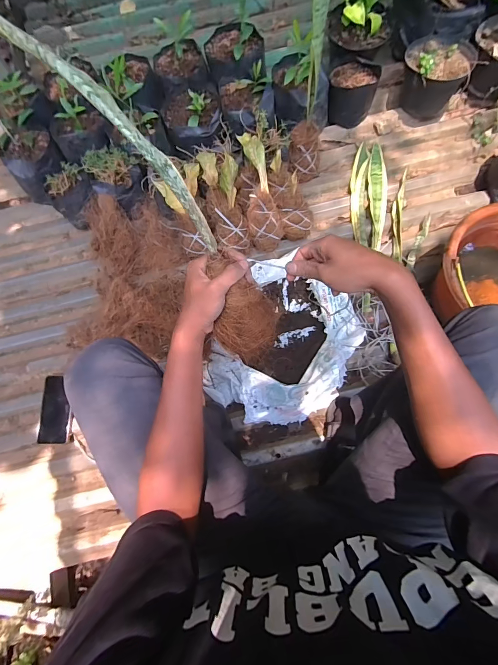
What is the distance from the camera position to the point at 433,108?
36.40 inches

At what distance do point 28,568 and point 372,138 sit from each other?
138.9 centimetres

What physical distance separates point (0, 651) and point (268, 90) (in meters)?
1.306

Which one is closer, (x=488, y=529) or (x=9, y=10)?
(x=488, y=529)

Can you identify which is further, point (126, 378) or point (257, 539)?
point (257, 539)

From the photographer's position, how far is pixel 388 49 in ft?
3.195

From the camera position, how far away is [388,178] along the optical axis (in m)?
0.908

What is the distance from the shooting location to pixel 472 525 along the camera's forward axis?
0.977ft

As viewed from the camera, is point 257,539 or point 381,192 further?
point 381,192

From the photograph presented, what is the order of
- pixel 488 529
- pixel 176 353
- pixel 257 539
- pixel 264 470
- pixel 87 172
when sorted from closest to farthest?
pixel 488 529 → pixel 176 353 → pixel 257 539 → pixel 264 470 → pixel 87 172

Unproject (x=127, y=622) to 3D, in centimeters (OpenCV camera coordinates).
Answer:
(-9.0, 21.5, 25.6)

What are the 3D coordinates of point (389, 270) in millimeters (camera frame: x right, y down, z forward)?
(156, -70, 371)

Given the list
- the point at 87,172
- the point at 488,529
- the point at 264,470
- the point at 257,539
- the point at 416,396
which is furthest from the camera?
the point at 87,172

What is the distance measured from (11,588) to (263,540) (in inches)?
25.42

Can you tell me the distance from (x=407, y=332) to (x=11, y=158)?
103.3 centimetres

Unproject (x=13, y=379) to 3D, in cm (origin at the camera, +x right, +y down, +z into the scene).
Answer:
(-60.1, 11.7, 85.3)

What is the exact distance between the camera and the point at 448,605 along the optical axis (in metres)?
0.248

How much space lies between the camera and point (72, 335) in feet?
2.769

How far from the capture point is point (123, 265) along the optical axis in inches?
32.36

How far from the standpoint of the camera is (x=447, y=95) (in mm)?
912

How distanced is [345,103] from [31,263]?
992 millimetres

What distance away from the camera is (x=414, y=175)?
0.927 m

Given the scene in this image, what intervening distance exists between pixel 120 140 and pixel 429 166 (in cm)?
83.9
